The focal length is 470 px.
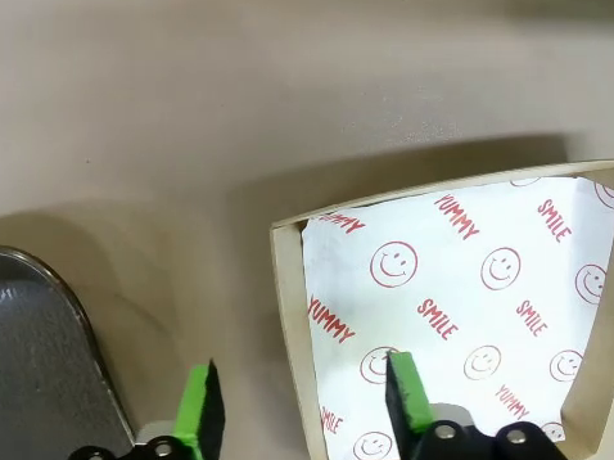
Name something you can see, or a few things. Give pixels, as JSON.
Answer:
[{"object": "empty box", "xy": [288, 328]}]

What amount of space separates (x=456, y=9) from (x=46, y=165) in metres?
0.15

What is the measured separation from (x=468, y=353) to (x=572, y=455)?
0.08 m

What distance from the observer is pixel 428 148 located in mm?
156

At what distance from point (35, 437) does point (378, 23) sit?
0.22 m

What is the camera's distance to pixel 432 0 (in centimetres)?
14.1

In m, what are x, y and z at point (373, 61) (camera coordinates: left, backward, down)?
(-0.022, -0.145, -0.056)

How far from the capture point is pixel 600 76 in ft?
0.50

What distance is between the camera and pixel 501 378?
0.613 feet

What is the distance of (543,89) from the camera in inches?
6.00

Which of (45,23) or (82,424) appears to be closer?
(45,23)

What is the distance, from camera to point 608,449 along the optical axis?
0.22 m

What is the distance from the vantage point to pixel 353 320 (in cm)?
17.1

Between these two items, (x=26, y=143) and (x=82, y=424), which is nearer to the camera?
(x=26, y=143)

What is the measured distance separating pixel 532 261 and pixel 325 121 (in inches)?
3.91

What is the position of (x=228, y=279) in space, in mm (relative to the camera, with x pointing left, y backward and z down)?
(28, -162, 17)

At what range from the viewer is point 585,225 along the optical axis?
16.8 centimetres
